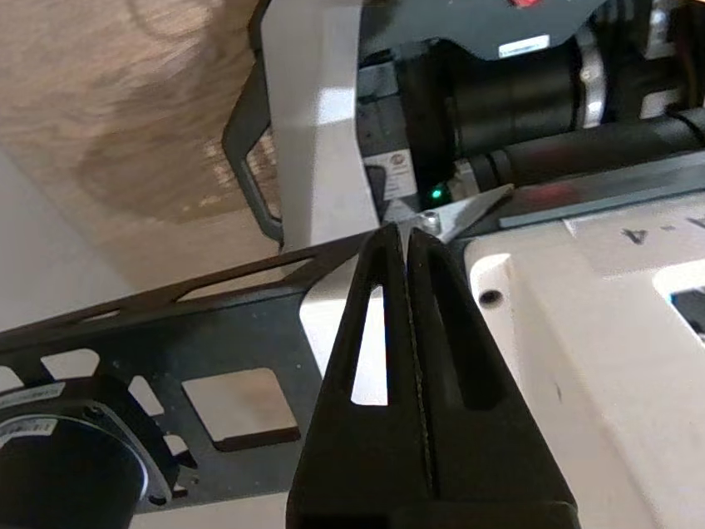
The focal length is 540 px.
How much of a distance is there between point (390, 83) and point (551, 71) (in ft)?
0.540

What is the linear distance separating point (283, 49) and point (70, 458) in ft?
1.182

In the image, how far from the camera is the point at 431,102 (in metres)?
0.551

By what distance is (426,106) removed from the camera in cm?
55.3

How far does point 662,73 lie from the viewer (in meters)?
0.530

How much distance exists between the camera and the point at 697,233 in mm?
221

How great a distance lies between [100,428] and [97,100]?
2.033 feet

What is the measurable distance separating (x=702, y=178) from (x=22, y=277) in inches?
33.27

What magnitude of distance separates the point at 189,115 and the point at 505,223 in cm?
65.6

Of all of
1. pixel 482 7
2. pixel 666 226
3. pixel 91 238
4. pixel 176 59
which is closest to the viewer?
pixel 666 226

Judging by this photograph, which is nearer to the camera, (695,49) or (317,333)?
(317,333)

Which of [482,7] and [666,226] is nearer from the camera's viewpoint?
[666,226]

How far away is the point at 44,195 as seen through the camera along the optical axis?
868mm

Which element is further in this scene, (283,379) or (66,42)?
(66,42)

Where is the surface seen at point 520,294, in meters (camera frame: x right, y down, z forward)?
(0.071, 0.013, 0.226)

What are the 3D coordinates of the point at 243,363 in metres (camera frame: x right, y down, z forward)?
(-0.057, 0.052, 0.281)

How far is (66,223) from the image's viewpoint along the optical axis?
2.962 ft

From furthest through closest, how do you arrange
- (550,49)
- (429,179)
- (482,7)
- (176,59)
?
(176,59) → (429,179) → (550,49) → (482,7)

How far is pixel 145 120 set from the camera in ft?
2.591

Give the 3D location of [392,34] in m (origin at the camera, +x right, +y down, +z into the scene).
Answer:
(0.035, -0.198, 0.458)

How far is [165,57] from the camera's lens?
0.726 m

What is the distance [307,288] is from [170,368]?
9.1 cm

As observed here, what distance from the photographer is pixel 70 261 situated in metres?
0.889
